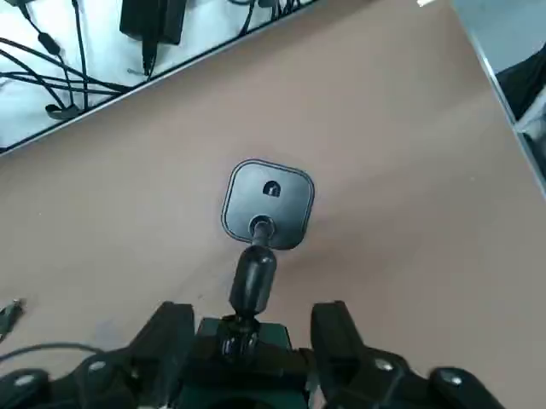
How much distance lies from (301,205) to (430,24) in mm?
350

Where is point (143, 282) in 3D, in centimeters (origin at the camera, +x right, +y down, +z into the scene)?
(-19.7, 11.2, 49.2)

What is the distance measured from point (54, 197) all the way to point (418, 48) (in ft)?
1.965

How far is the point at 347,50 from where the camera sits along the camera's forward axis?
1.656 ft

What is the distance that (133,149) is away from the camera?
49.3 centimetres

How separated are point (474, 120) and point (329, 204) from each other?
0.265 m

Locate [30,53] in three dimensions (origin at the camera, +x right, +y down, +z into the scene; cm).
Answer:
(-36.6, -23.1, 48.8)

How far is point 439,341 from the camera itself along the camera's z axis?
50.8cm

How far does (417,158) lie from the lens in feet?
1.667

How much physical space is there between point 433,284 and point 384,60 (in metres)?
0.356

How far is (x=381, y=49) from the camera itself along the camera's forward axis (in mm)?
507

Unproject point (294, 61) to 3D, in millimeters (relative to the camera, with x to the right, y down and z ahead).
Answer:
(29, -224, 502)

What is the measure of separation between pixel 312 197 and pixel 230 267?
0.529 feet

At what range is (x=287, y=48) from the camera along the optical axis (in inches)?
19.75

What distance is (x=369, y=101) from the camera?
0.506 meters

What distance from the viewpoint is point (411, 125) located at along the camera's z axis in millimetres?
508

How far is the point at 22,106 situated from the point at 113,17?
192 millimetres

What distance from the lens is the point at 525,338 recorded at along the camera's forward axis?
51.2 centimetres
